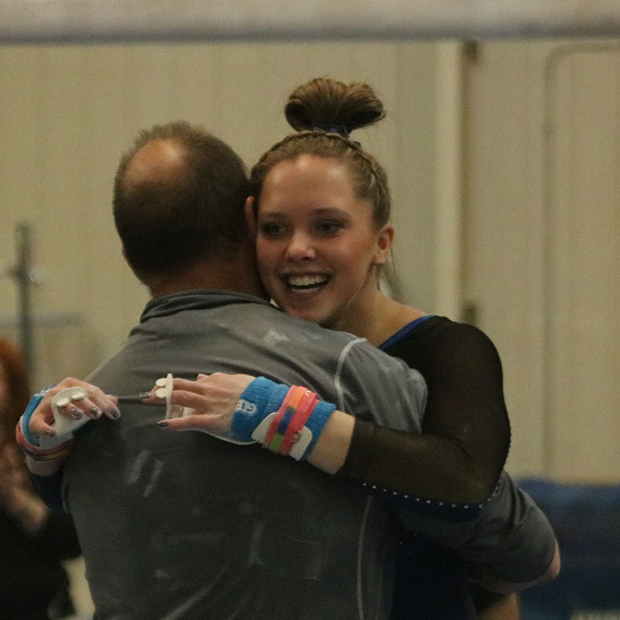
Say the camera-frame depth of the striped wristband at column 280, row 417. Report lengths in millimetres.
It's about 2261 mm away.
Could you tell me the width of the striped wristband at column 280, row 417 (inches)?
Looks like 3 in.
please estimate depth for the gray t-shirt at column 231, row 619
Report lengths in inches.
The camera is 90 in from the gray t-shirt at column 231, row 619.
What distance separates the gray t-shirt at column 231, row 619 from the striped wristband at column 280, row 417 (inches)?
Best guess: 10 in.
